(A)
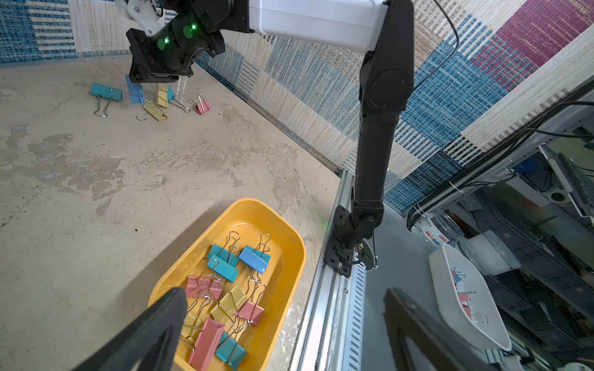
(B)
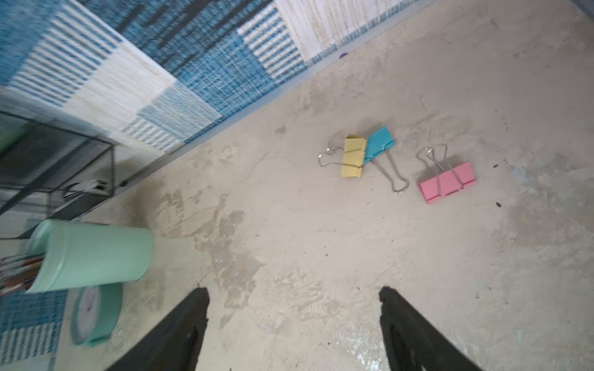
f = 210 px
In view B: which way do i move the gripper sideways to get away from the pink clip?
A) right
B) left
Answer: B) left
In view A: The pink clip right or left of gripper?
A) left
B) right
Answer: A) left
